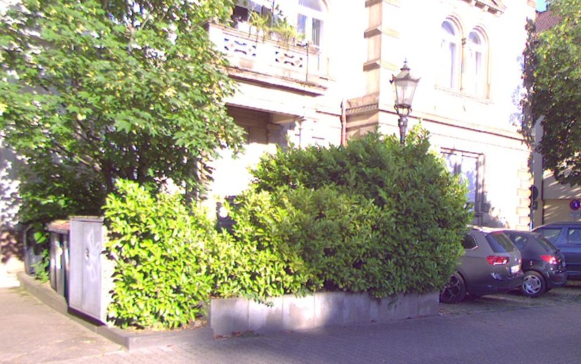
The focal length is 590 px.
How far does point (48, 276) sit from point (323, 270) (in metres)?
5.00

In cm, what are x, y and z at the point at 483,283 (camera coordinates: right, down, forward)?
(355, 178, 1052)

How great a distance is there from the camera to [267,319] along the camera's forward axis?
7.47 meters

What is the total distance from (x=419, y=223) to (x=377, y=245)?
2.83ft

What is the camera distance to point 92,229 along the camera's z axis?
7321 mm

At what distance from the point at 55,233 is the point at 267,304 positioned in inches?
145

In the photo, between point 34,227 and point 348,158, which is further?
point 34,227

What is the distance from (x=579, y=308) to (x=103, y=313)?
8209mm

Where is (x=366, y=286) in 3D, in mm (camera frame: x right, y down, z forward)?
(1078, 1415, 8245)

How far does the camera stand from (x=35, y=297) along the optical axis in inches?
386

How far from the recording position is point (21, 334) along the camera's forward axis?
7077mm

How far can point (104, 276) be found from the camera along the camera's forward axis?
22.9 ft

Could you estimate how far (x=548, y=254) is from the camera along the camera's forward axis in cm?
1213

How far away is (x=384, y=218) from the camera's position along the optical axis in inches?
327

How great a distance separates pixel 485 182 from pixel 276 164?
1058 cm

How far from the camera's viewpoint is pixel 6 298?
31.9 feet

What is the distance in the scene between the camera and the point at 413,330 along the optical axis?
303 inches

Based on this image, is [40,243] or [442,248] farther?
[40,243]

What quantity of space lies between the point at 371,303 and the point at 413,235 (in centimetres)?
113

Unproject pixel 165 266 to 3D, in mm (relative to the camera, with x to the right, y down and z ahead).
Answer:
(-1382, 918, 6774)

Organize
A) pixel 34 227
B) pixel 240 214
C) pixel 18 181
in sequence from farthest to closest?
pixel 18 181 > pixel 34 227 > pixel 240 214

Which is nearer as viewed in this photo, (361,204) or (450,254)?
(361,204)

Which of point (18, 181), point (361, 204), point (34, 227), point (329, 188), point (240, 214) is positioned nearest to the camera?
point (240, 214)
